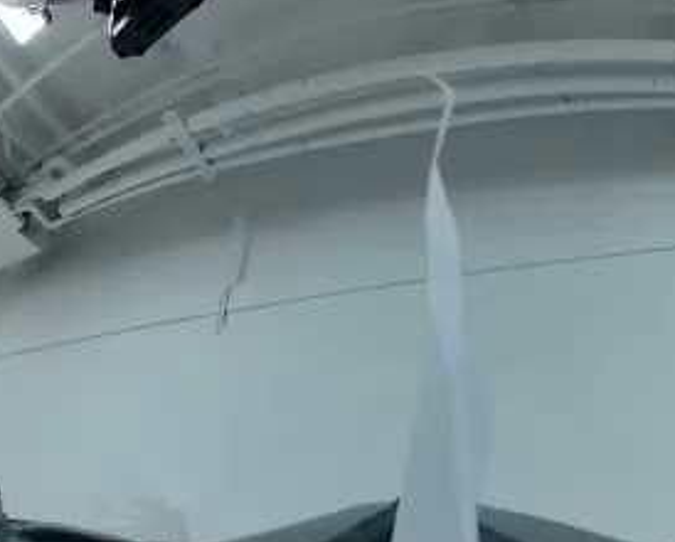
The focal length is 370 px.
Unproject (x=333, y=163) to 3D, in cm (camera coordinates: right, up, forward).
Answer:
(-3.3, 65.8, 230.9)

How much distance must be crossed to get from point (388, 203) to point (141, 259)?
1.62 metres

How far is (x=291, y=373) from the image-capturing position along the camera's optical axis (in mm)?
1520

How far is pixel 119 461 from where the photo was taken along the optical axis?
5.142 feet

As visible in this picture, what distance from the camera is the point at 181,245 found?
232.6 cm

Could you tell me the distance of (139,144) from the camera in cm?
193.9

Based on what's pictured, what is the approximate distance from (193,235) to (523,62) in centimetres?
200.5

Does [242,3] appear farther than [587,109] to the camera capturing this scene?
Yes

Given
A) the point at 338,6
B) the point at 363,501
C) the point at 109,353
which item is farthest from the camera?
the point at 338,6

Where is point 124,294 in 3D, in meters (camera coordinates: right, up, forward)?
(-1.328, -0.115, 2.257)

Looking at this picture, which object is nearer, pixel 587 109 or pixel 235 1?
pixel 587 109

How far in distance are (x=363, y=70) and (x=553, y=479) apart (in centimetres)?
171.6

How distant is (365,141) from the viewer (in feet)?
7.73

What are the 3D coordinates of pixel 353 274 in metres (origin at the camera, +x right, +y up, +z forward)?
(0.071, -0.015, 1.720)

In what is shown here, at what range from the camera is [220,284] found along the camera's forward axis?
1.99 meters

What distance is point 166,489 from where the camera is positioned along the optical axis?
1405 mm

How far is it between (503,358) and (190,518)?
1.39m

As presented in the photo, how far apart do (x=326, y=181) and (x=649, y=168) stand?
5.984 ft

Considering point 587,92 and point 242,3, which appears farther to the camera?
point 242,3

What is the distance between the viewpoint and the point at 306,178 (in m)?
2.30

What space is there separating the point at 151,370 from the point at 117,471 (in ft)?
1.68

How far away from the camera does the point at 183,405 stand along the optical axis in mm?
1620

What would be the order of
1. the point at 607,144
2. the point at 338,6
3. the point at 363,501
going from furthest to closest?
the point at 338,6, the point at 607,144, the point at 363,501
